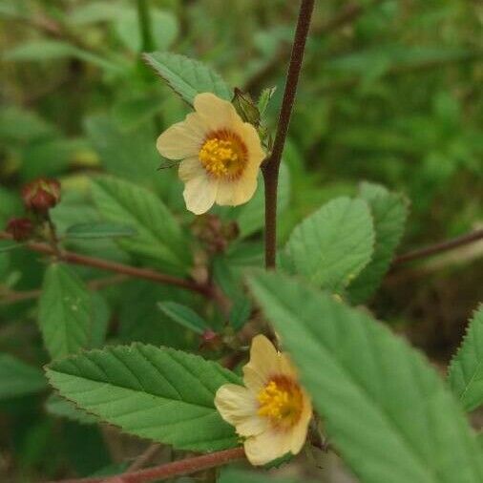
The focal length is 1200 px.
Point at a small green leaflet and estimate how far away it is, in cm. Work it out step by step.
Pixel: (149, 393)
Edges: (50, 365), (233, 430)
Span in pixels = √((233 − 50)² + (430 − 365)²) = 194 px
Physical span ≈ 3.0 cm
Depth = focal length × physical span ÷ span in pixels = 1200 × 3.0 ÷ 194 = 18.6 cm
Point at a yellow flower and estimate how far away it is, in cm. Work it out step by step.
Pixel: (266, 405)
Edges: (259, 335), (273, 459)
Span in pixels = √((273 − 259)² + (459 − 335)²) = 125 px
Physical span ≈ 1.9 cm
Depth = focal length × physical span ÷ span in pixels = 1200 × 1.9 ÷ 125 = 18.2 cm
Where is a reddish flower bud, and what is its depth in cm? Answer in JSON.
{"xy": [41, 195], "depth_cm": 22.2}
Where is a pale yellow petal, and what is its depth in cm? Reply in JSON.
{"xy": [302, 426], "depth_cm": 17.2}
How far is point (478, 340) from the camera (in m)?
0.19
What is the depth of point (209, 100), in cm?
18.8
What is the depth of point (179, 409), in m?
0.19
